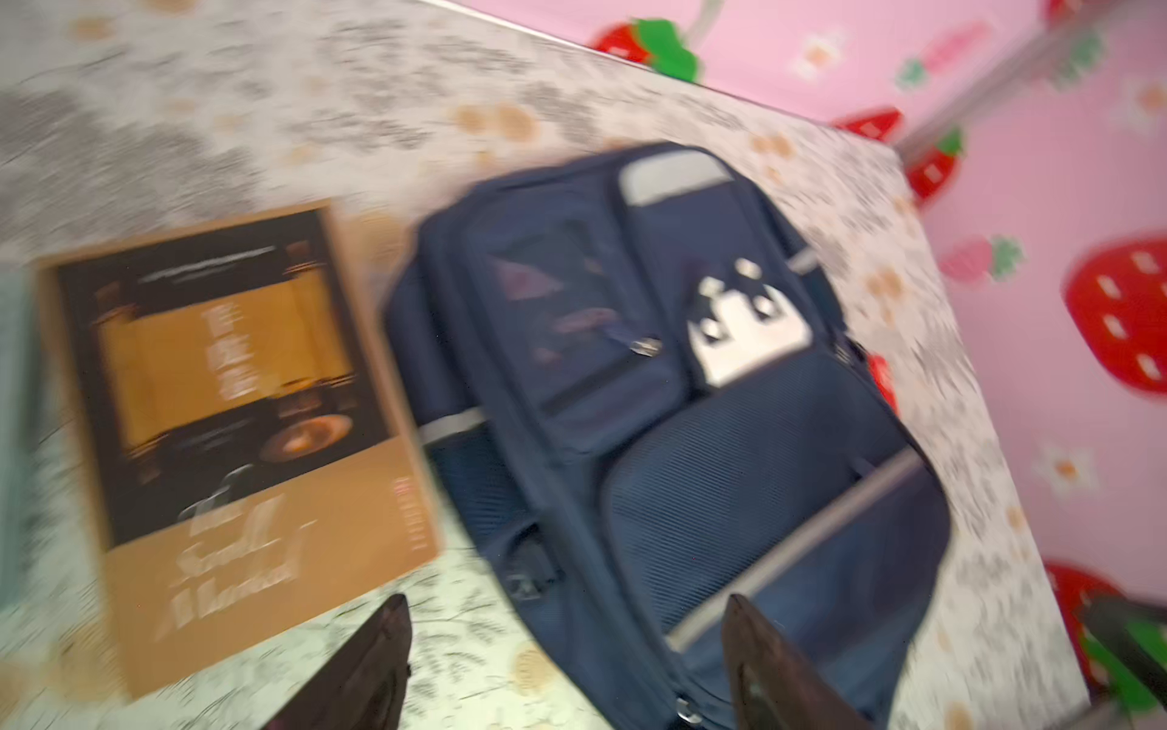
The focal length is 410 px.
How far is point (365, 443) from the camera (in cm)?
21.6
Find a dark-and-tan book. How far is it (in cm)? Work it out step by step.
Position in the image: (257, 482)
Endpoints: (195, 228), (288, 628)
Apparent size = √((288 − 195)² + (628 − 228)²) = 411 px
True size ≈ 20.1 cm
Depth = focal length × true size / apparent size = 410 × 20.1 / 411 = 20.1 cm
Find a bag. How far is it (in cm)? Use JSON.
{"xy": [674, 454], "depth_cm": 25.4}
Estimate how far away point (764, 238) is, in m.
0.366
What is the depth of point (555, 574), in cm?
24.5
